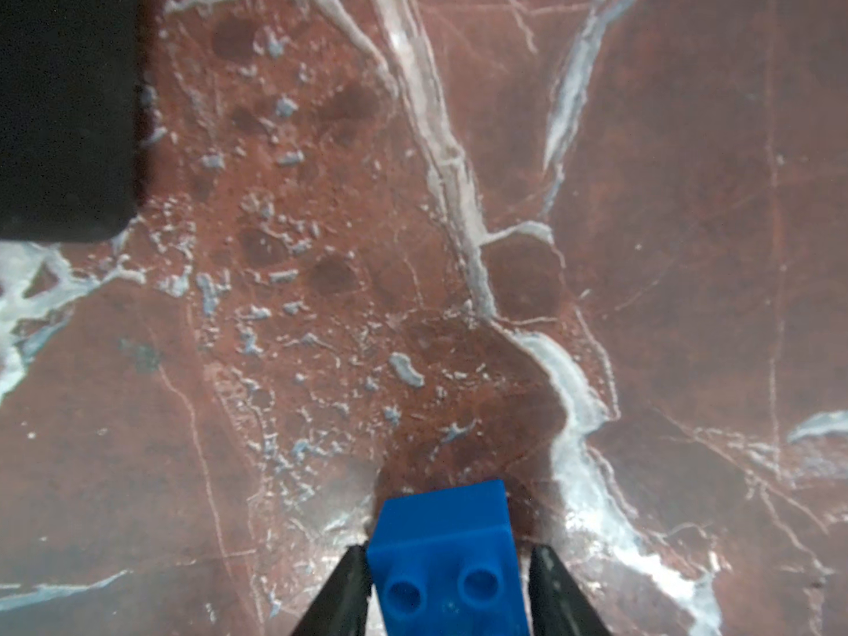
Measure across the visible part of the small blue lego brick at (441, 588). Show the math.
Real size ≈ 3.0 cm
Endpoints: (379, 600), (519, 575)
Size in pixels = sqrt((519 - 379)^2 + (600 - 575)^2) = 142 px
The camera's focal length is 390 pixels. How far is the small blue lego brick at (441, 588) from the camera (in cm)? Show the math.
Depth = focal length * real size / size in pixels = 390 * 3.0 / 142 = 8.2 cm
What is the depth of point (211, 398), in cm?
10.2
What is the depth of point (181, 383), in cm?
10.2
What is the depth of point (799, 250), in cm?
8.9
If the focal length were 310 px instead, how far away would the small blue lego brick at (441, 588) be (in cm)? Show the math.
Depth = focal length * real size / size in pixels = 310 * 3.0 / 142 = 6.5 cm
